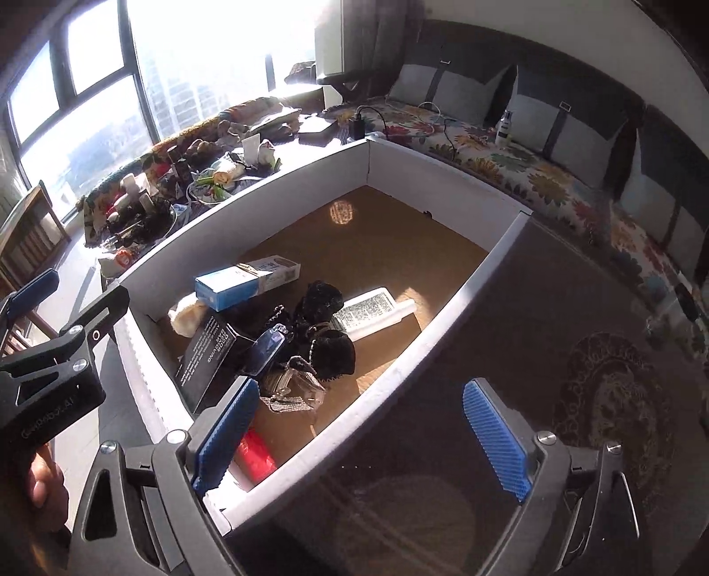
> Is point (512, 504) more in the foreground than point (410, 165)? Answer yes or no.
Yes
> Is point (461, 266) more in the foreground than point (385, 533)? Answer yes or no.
No
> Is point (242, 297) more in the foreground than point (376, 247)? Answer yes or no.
Yes
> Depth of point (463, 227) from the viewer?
15.9 inches
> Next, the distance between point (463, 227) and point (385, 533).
16.9 inches
